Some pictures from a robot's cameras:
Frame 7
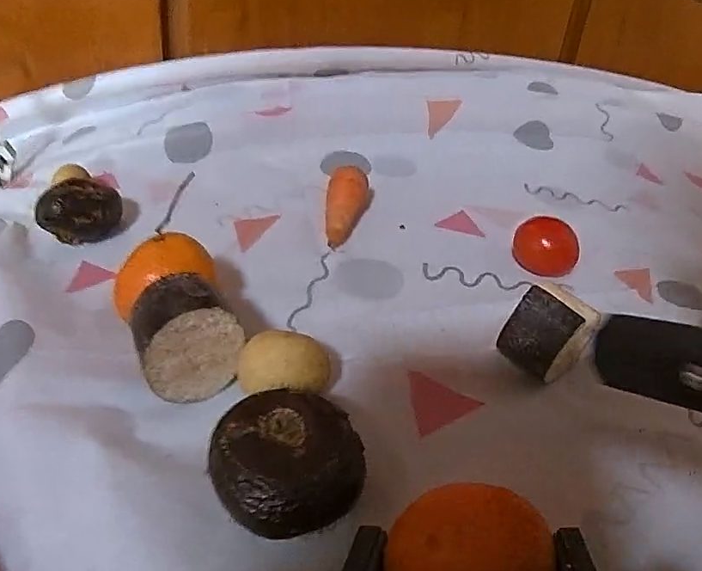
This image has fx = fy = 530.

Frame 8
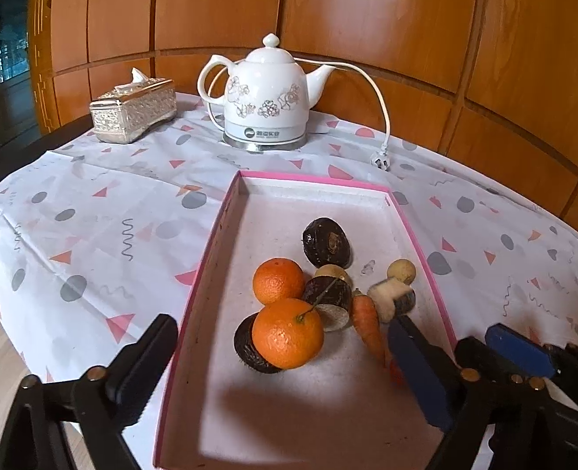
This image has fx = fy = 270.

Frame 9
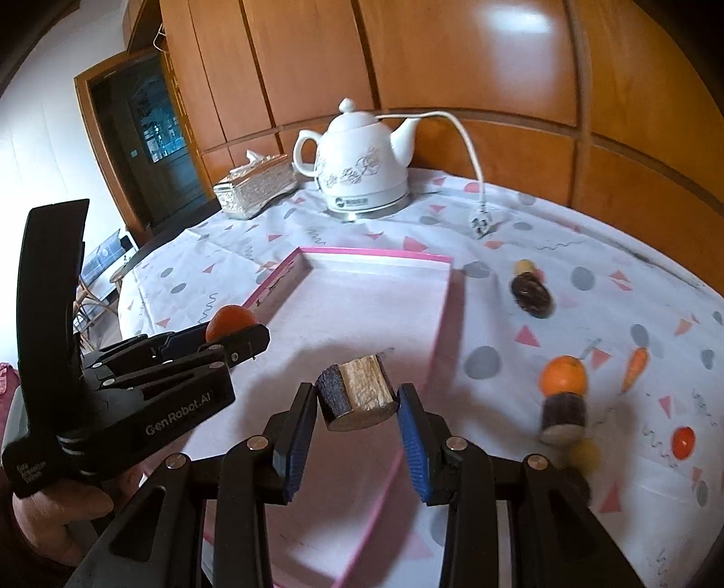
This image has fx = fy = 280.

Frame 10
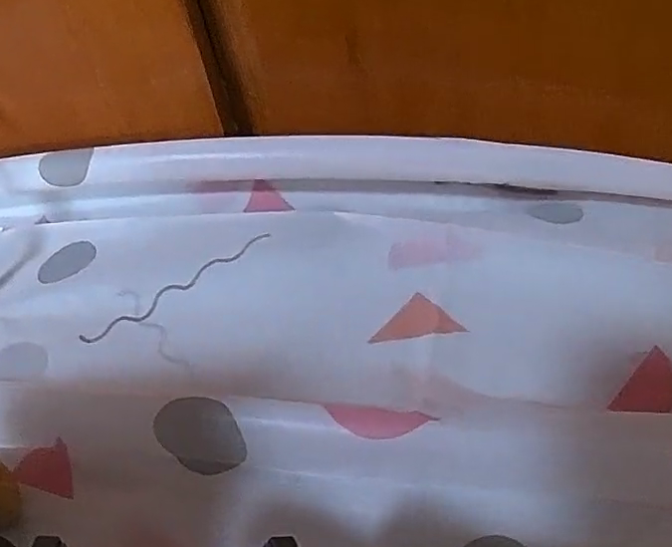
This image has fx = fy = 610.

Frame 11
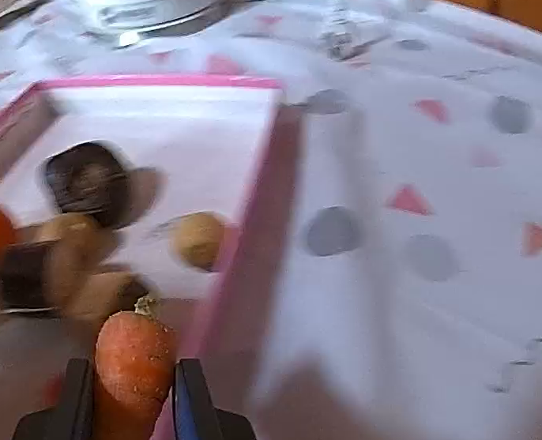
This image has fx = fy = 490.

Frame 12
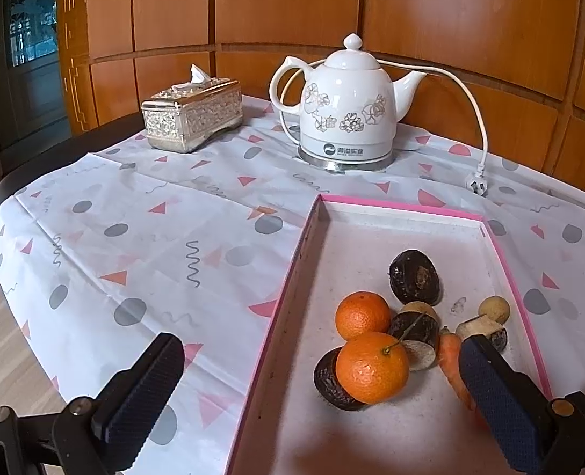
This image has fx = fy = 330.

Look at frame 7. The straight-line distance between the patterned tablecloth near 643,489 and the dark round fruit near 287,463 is 0.111 m.
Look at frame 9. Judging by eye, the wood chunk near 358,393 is 0.110 m from the camera.
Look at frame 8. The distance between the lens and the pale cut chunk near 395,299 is 0.190 m.
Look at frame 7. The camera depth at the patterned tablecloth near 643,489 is 0.139 m.
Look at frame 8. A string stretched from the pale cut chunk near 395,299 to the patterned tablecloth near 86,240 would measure 0.308 m.
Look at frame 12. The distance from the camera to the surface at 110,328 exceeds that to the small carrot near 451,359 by 0.044 m.
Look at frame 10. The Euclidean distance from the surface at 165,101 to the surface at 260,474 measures 0.207 m.
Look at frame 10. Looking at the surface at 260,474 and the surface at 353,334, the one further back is the surface at 353,334.
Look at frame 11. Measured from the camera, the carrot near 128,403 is 0.104 m away.
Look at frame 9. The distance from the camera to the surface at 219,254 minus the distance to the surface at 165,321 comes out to 0.118 m.
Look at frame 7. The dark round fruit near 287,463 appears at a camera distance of 0.126 m.
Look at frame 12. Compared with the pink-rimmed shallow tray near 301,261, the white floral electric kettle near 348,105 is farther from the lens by 0.131 m.
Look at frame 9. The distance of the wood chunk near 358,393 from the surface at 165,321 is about 0.358 m.
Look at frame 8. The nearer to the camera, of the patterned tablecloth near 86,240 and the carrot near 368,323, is the carrot.
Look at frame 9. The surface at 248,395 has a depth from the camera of 0.223 m.
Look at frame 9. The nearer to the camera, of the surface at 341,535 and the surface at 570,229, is the surface at 341,535.
